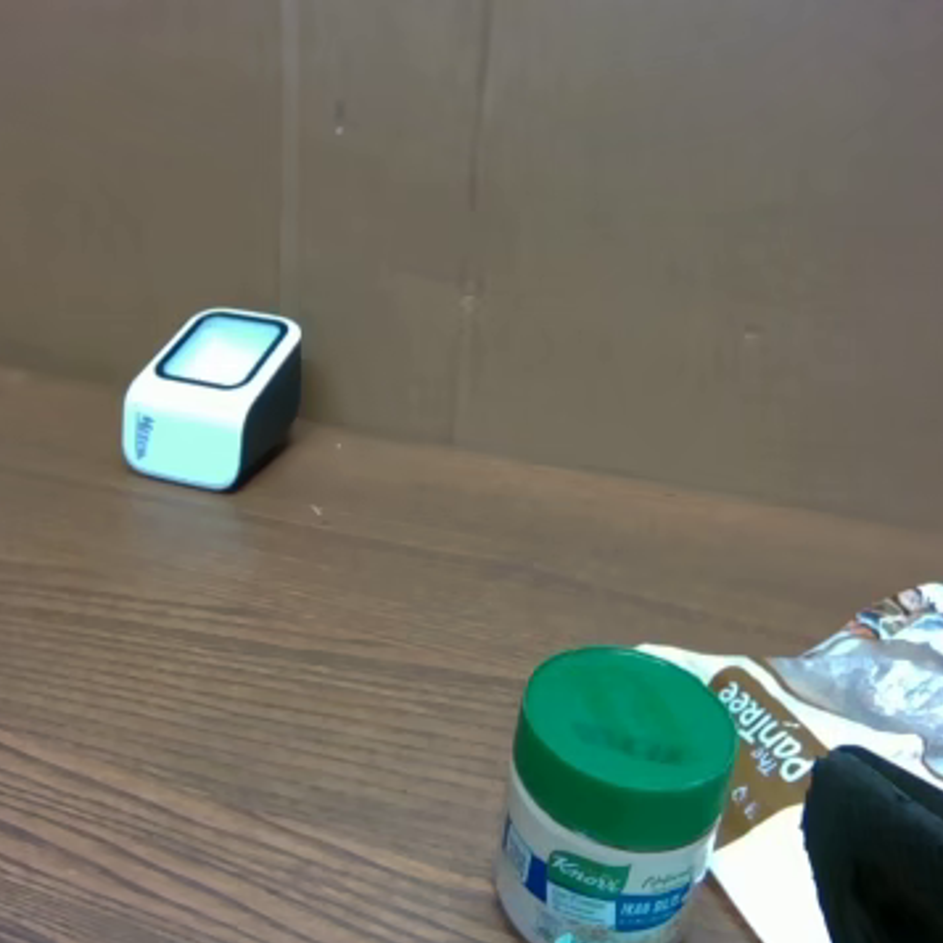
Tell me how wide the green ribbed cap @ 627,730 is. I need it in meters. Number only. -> 0.062
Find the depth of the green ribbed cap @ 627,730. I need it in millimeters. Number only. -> 256
